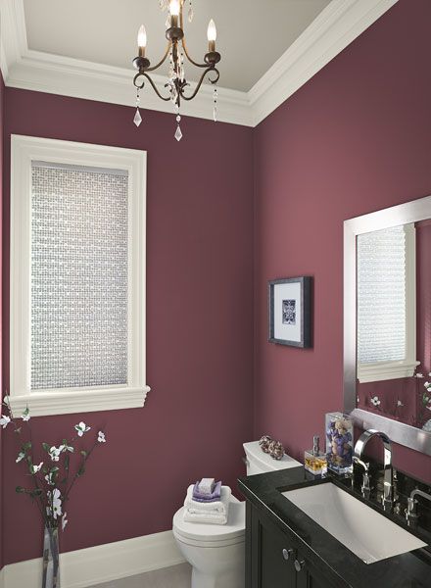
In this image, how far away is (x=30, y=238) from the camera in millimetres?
2414

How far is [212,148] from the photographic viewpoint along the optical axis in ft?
9.30

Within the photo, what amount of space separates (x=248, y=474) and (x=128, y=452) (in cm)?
74

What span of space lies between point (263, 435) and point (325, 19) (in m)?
2.36

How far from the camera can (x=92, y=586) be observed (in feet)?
8.21

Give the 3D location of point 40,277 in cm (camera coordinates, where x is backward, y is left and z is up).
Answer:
(-248, 100, 9)

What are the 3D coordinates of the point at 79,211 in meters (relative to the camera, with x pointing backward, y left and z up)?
(-2.56, 0.80, 0.49)

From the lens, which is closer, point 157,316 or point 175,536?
point 175,536

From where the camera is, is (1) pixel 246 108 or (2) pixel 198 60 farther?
(1) pixel 246 108

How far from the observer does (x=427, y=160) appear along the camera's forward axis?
63.3 inches

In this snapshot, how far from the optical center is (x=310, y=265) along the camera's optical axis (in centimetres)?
235

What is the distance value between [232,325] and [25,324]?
1.26m

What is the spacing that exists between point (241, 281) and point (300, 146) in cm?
94

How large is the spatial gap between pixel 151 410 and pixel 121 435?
0.74 ft

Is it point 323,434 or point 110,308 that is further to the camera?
point 110,308

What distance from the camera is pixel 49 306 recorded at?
98.3 inches

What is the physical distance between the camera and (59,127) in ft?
8.14

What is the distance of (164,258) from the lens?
2.71 m

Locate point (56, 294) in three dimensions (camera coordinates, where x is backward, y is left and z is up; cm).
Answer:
(-251, 92, 0)

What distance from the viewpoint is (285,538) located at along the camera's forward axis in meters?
1.52

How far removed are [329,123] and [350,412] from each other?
4.61 feet
